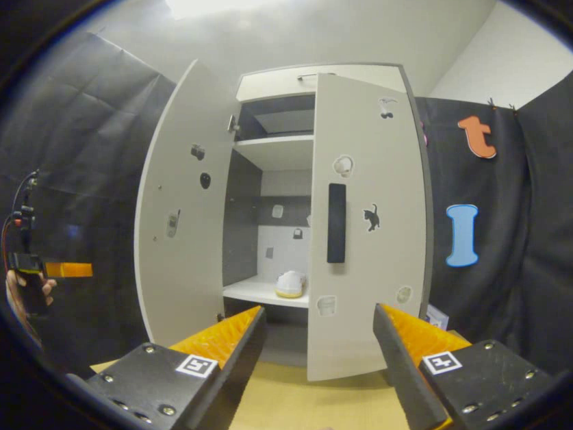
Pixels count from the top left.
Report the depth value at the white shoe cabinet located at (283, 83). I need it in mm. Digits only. 570
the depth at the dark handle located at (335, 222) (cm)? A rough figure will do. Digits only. 38
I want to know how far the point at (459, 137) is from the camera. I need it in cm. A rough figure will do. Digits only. 75
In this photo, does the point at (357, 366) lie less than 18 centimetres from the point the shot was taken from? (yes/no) No
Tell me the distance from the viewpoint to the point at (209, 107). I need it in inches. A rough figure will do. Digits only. 18
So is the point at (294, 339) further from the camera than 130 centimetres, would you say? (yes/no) No
